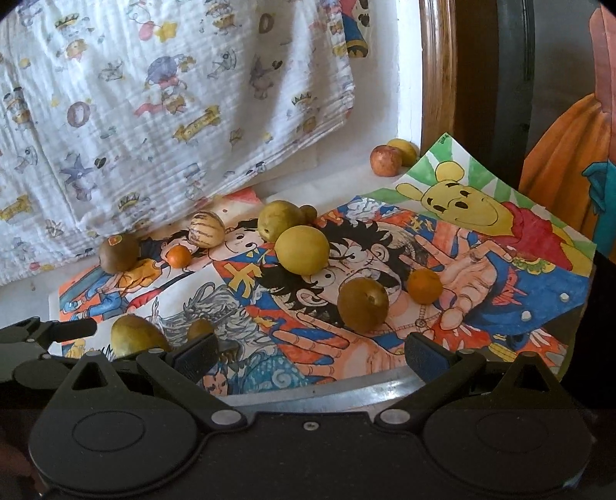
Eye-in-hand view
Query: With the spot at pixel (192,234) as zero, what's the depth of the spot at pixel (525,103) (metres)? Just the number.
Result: 0.084
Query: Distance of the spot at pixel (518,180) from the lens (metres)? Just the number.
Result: 0.570
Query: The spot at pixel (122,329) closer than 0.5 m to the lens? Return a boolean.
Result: true
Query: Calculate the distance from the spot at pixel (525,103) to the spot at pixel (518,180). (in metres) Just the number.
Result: 0.205
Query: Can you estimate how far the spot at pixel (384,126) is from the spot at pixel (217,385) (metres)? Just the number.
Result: 0.575
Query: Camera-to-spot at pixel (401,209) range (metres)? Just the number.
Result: 0.398
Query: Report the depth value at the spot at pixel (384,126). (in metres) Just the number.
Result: 0.558
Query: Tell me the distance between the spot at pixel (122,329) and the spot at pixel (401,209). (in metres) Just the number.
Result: 0.379
